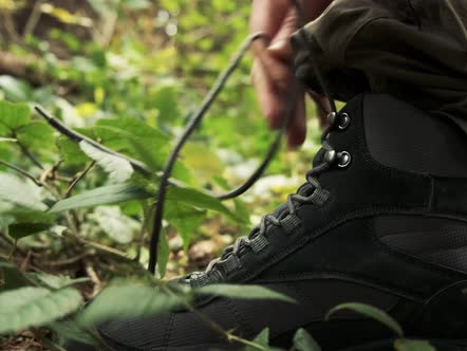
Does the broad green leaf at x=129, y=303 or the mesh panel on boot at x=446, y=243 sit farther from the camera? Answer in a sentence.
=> For the broad green leaf at x=129, y=303 versus the mesh panel on boot at x=446, y=243, the deeper object is the mesh panel on boot.
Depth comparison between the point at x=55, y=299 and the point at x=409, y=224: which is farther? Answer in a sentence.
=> Given the point at x=55, y=299 and the point at x=409, y=224, the farther one from the lens is the point at x=409, y=224.
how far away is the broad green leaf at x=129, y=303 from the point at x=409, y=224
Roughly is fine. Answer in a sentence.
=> The straight-line distance between the point at x=409, y=224 and the broad green leaf at x=129, y=303 is 22 cm.
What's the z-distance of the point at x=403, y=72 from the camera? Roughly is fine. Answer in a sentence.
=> The picture puts the point at x=403, y=72 at a depth of 60 cm.
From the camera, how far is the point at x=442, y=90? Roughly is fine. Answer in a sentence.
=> The point at x=442, y=90 appears at a camera distance of 60 cm.
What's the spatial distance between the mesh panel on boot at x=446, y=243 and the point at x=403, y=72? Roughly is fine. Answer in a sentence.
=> From the mesh panel on boot at x=446, y=243 to the point at x=403, y=72 it is 12 cm.
